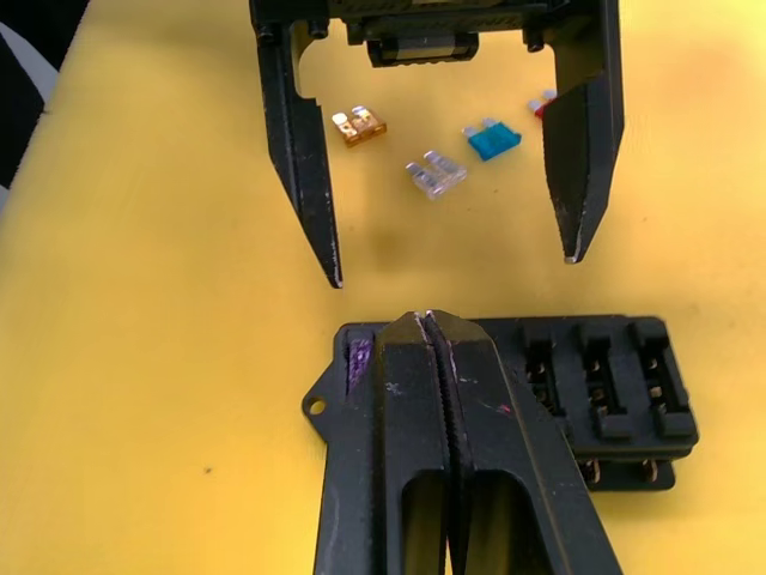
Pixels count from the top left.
If the amber fuse at 360,123 is to end up where the teal fuse at 491,140 is now, must it go left or right in the camera view?
Right
Is the teal fuse at 491,140 the wrong answer to 'which is more to the right in this image, the teal fuse at 491,140 or the amber fuse at 360,123?'
No
